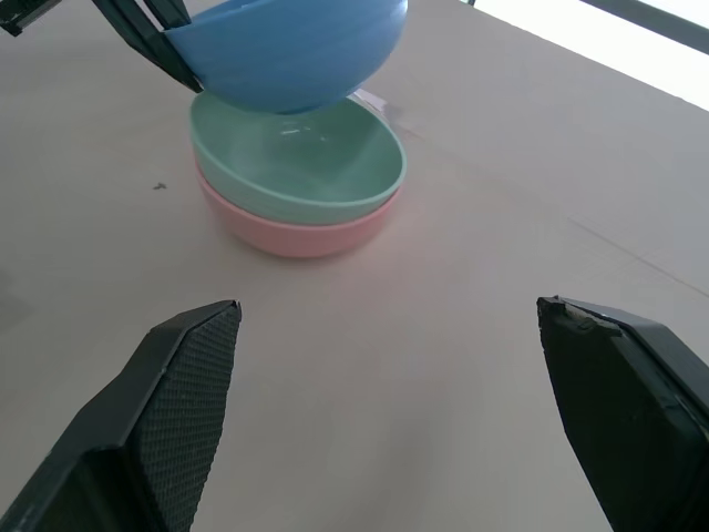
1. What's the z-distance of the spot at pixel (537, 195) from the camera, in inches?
15.4 inches
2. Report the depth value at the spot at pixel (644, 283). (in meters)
0.344 meters
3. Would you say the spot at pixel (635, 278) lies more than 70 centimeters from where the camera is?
nope
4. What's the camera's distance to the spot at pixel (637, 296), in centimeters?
33.2 centimeters
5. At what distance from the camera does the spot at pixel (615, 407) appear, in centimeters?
6.9 centimeters
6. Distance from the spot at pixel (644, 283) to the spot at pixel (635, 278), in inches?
0.3 inches
